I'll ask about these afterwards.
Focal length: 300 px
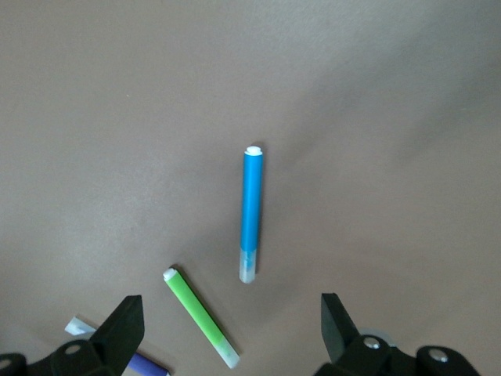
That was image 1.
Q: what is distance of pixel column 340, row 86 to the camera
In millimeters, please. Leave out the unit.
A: 248
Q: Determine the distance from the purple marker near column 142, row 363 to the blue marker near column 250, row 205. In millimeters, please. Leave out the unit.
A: 236
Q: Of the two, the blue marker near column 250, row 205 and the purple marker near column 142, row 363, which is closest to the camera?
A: blue marker
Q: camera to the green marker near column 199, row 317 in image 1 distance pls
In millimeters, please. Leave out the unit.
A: 313
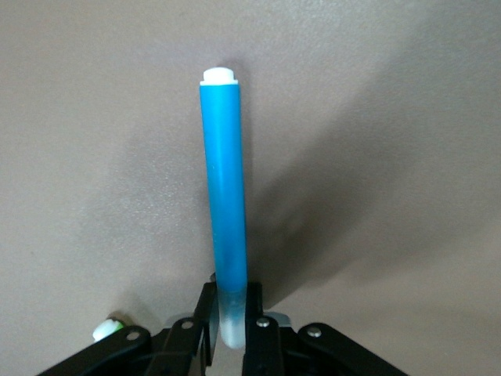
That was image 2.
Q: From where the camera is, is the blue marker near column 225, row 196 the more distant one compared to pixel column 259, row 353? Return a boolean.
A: true
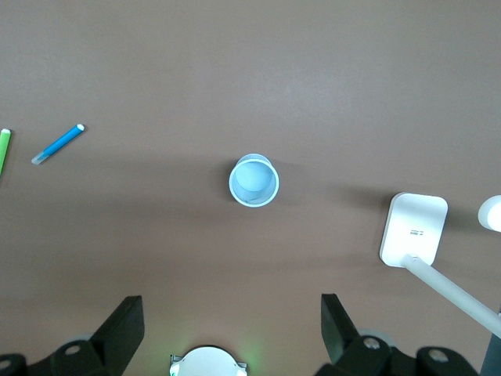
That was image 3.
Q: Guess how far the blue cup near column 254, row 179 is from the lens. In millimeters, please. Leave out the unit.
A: 640
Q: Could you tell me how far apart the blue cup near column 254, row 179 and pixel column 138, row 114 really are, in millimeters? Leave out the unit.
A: 271
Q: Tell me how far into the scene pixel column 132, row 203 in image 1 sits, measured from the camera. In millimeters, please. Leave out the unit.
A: 295
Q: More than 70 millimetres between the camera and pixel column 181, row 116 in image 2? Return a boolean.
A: true
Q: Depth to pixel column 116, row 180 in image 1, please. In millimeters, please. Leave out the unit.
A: 289
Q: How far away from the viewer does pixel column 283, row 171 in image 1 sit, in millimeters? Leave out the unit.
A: 273
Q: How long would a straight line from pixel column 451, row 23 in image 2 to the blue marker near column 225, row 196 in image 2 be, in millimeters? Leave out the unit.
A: 106
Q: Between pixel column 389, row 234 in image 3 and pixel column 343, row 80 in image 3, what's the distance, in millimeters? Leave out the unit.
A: 341
